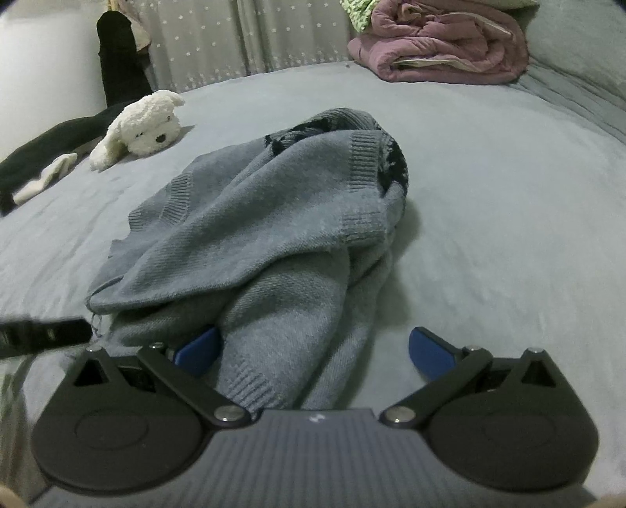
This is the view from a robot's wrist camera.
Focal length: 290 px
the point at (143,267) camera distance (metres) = 0.15
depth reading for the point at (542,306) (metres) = 0.14
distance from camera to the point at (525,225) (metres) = 0.19
